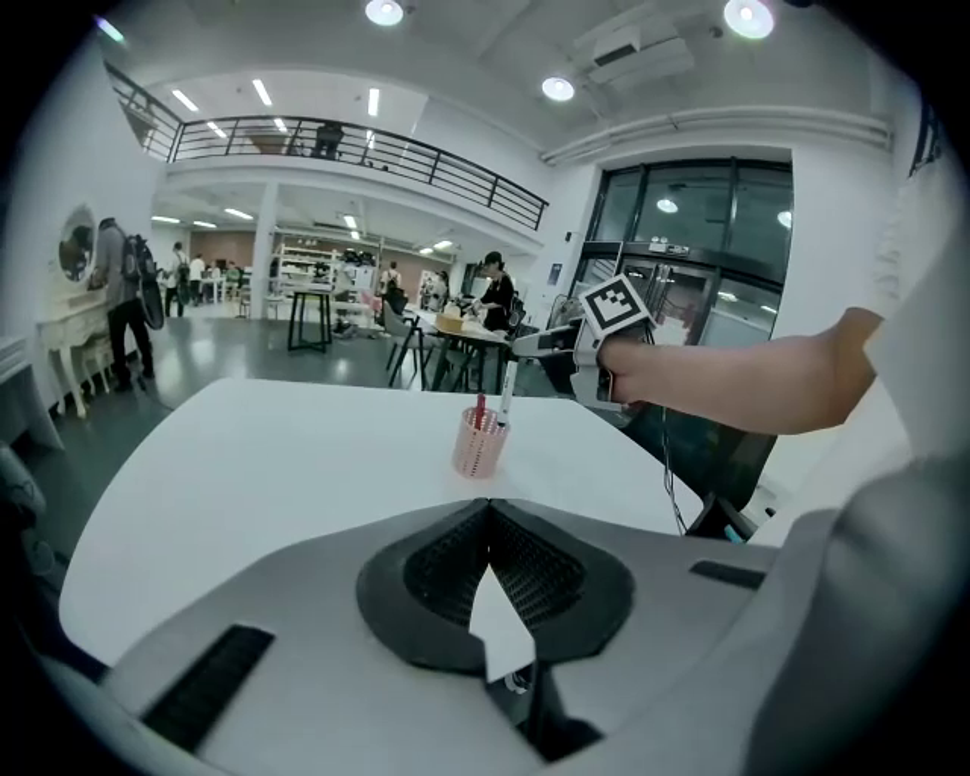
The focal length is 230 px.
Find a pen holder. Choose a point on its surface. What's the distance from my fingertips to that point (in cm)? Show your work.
Where the fingertips would meet: pixel (502, 491), depth ~ 11.0 cm
Pen holder: pixel (476, 453), depth ~ 35.5 cm
Forward = object depth - fingertip depth = 35.5 - 11.0 = 24.5 cm
Right of the fingertips ~ -2.4 cm
Down from the fingertips ~ 5.4 cm
Distance = sqrt(forward**2 + right**2 + down**2) = sqrt(24.5**2 + (-2.4)**2 + 5.4**2) = 25.2 cm
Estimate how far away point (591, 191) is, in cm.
359.4
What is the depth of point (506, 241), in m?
4.44
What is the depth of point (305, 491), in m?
0.25
